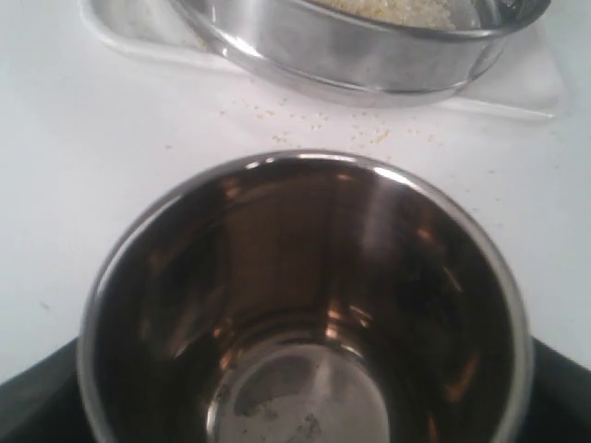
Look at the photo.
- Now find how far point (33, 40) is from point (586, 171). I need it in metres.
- 0.287 m.
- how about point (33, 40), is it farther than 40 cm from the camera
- No.
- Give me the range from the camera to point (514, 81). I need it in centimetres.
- 26.9 cm.
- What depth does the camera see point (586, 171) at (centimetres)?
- 25.0 cm.
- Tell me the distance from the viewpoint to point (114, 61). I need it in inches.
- 8.5 in.
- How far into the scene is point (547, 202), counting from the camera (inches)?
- 9.1 in.
